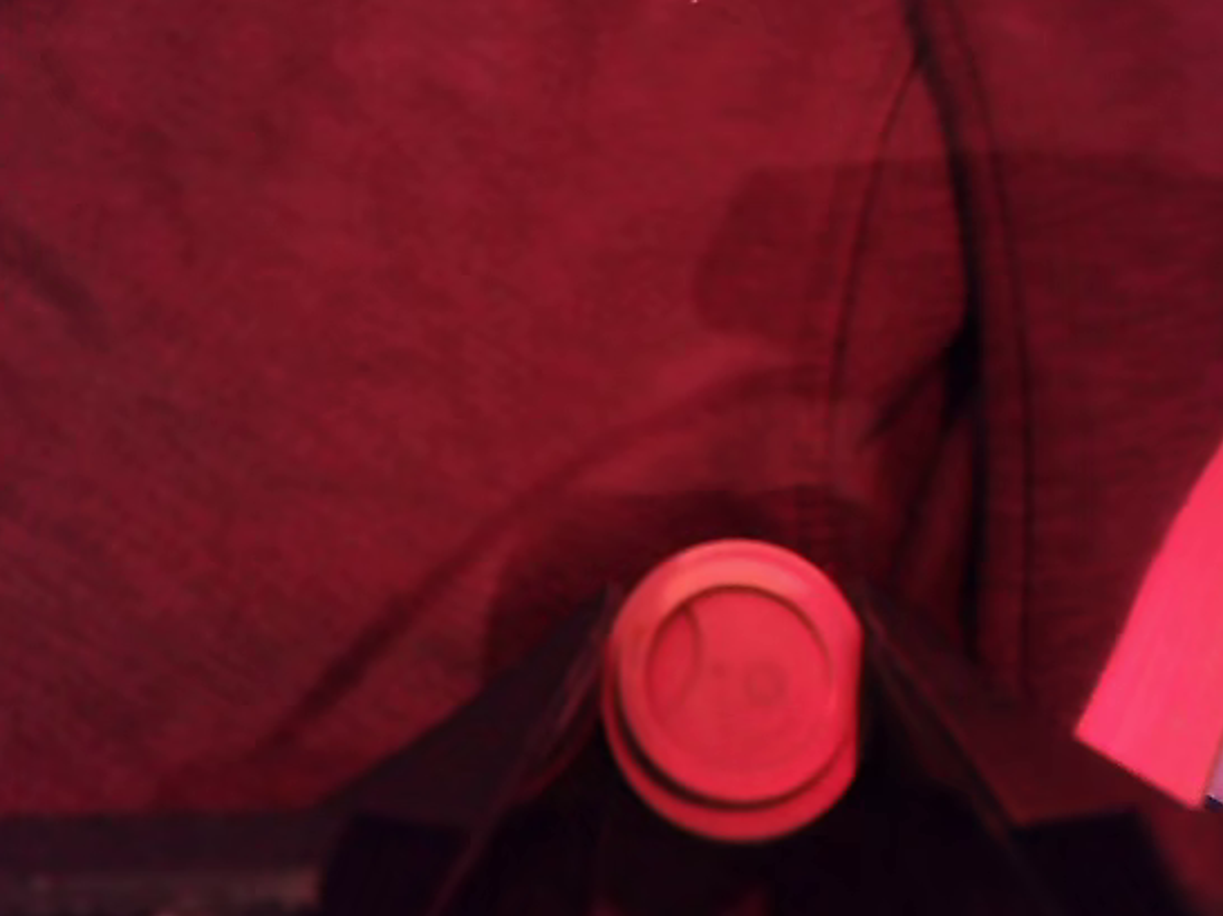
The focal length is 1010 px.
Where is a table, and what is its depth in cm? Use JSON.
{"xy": [419, 251], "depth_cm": 16.4}
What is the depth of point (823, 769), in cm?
10.5
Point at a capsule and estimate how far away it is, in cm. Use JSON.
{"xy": [735, 688], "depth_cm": 10.9}
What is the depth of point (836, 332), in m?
0.161
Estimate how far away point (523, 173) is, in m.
0.173
